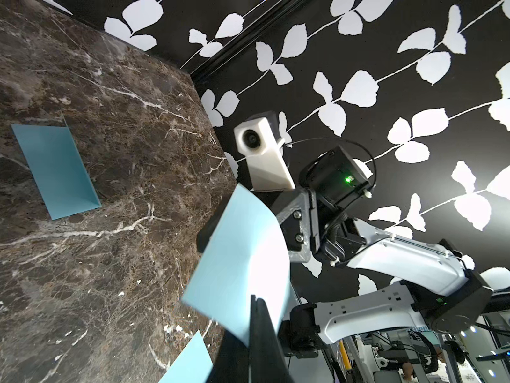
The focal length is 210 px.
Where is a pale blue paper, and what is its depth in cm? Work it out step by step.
Location: (50, 152)
Endpoints: (39, 126), (76, 213)
Apparent size = √((76 - 39)² + (213 - 126)²) = 95 px
Actual size ≈ 11.7 cm
Distance from the camera = focal length × actual size / apparent size = 210 × 11.7 / 95 = 25.9 cm
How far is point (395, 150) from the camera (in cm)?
66.0
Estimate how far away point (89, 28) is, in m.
0.422
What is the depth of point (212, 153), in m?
0.677
